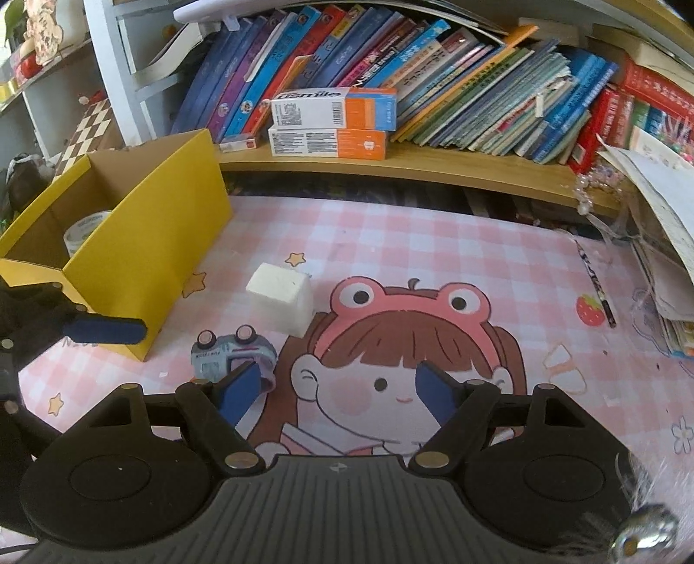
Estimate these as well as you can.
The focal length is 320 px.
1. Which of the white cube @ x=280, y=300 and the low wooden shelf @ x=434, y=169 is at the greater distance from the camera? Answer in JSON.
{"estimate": "low wooden shelf"}
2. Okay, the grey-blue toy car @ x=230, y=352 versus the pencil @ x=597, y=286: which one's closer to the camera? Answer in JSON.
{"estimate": "grey-blue toy car"}
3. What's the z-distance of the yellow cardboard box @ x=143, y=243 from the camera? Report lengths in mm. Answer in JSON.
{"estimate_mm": 237}
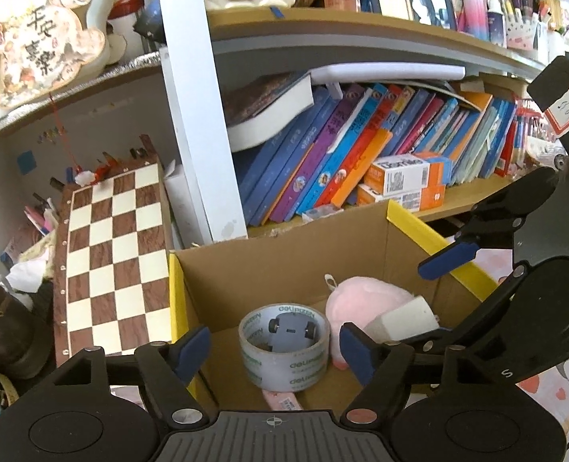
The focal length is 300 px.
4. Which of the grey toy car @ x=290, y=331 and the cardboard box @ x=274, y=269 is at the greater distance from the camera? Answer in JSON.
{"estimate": "cardboard box"}
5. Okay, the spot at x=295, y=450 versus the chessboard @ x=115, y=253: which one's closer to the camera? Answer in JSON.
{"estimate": "spot at x=295, y=450"}
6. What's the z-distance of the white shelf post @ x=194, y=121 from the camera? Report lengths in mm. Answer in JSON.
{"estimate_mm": 259}
